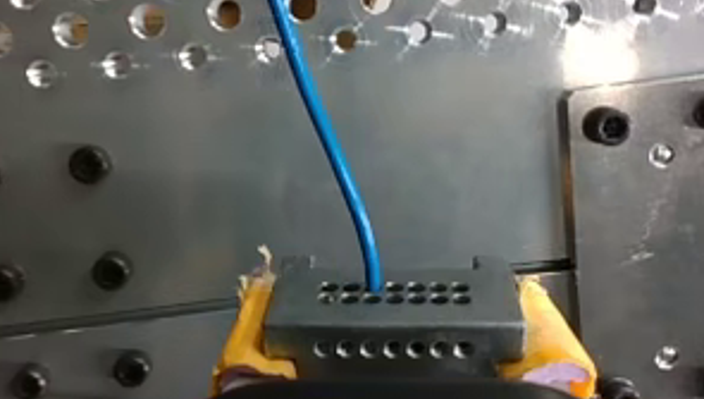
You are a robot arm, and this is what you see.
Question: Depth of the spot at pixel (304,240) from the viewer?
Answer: Roughly 0.204 meters.

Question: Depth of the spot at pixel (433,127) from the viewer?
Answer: Roughly 0.197 meters.

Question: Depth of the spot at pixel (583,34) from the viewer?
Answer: Roughly 0.191 meters.

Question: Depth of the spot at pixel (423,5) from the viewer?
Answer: Roughly 0.189 meters.

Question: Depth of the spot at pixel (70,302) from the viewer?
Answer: Roughly 0.208 meters.

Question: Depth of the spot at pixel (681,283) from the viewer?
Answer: Roughly 0.202 meters.

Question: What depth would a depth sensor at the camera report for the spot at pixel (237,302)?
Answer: Roughly 0.208 meters.

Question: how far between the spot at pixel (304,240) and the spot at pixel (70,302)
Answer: Roughly 0.069 meters.

